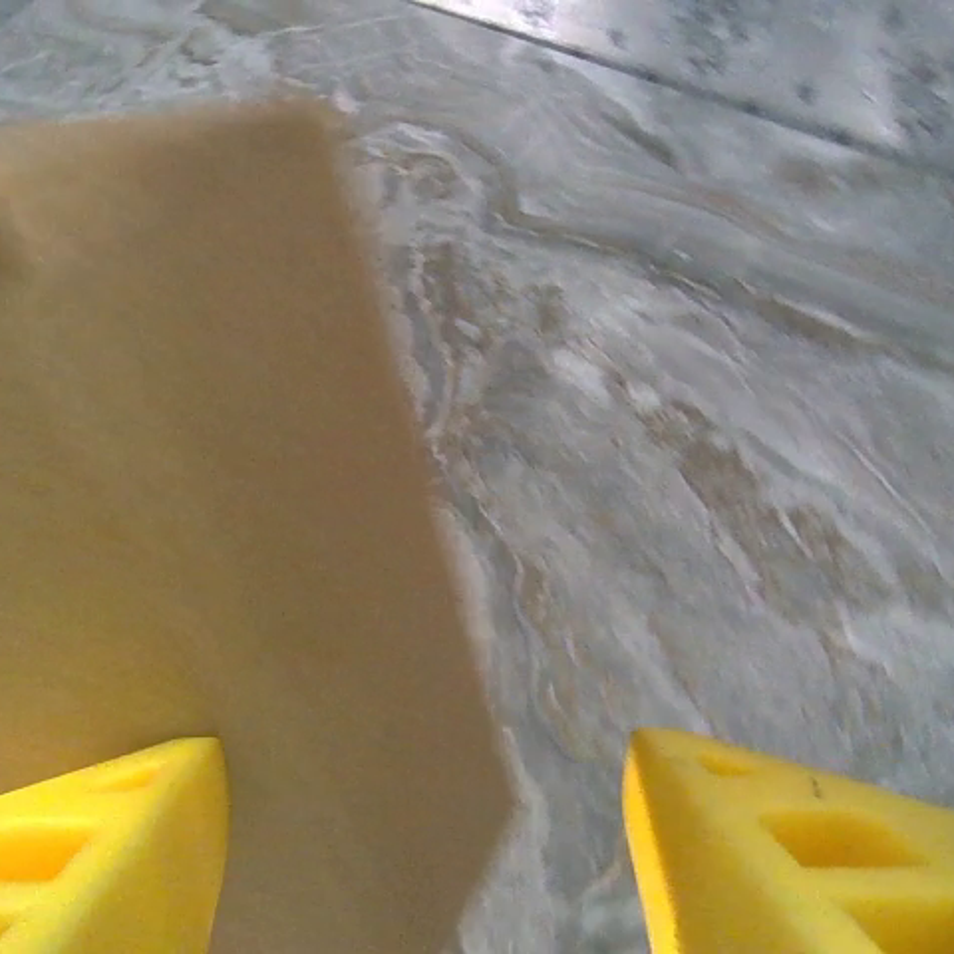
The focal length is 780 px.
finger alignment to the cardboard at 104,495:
Left by 3.3 cm / up by 3.6 cm.
